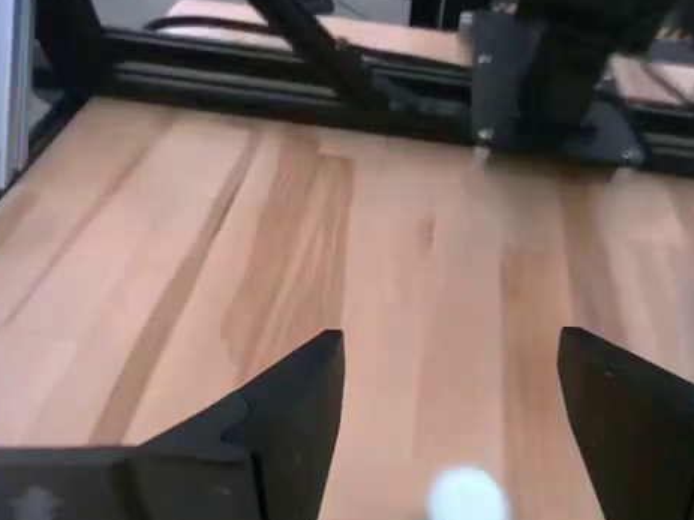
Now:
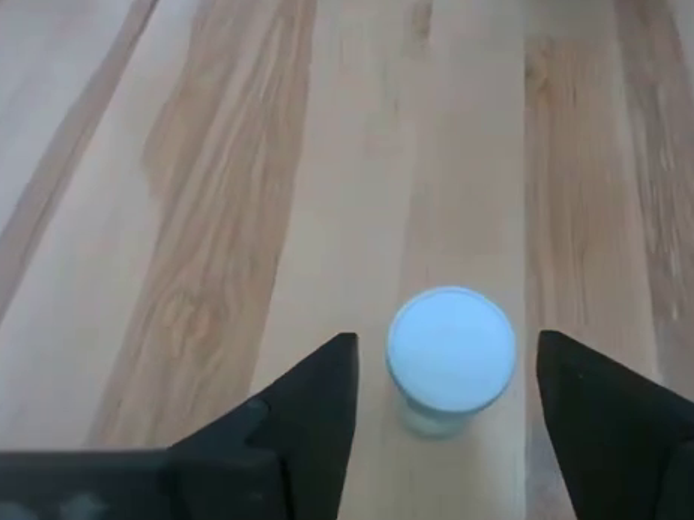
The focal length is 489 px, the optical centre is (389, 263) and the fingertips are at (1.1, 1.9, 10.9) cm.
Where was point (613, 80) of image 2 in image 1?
[562, 284]
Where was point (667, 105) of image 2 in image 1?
[598, 304]
